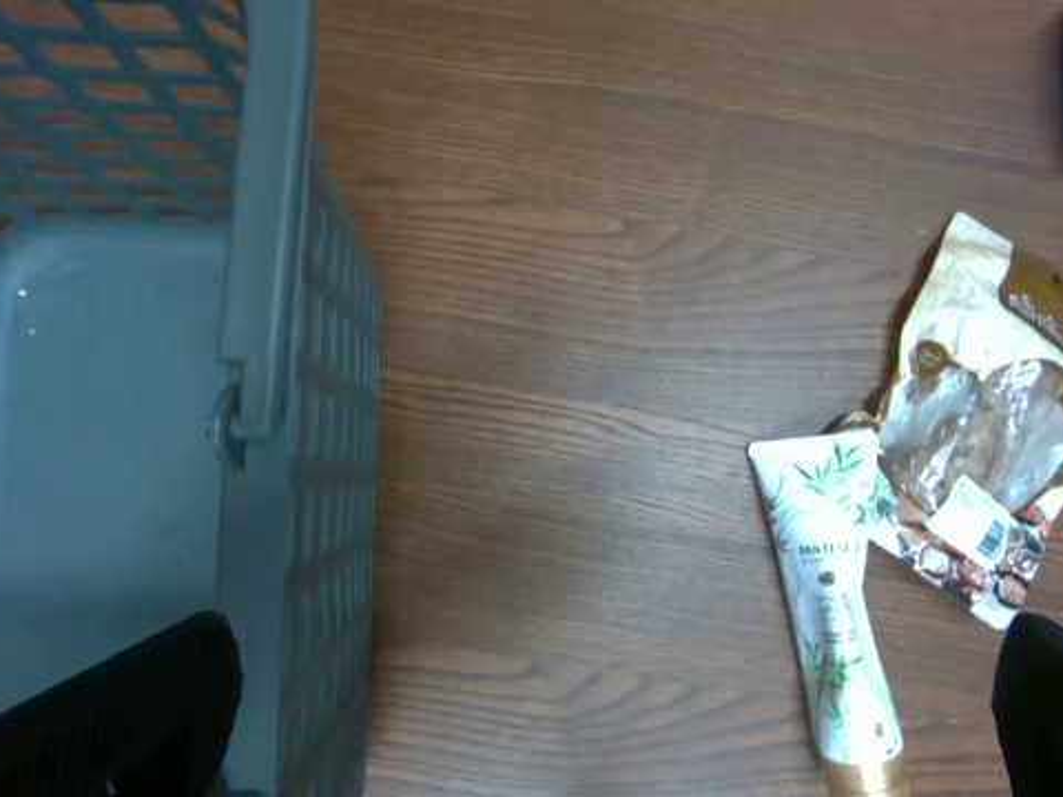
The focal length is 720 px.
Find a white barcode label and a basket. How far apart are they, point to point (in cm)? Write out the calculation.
White barcode label: pixel (973, 521), depth ≈ 43.3 cm
Basket: pixel (138, 302), depth ≈ 44.0 cm
Offset across the image ≈ 52.8 cm
Depth offset = 44.0 - 43.3 = 0.7 cm
Distance = √(offset across the image² + depth offset²) = √(52.8² + 0.7²) = 52.8 cm
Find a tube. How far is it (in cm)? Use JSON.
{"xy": [827, 490], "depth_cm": 43.0}
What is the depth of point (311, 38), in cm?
18.7
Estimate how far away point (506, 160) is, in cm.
46.8
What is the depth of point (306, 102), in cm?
18.3
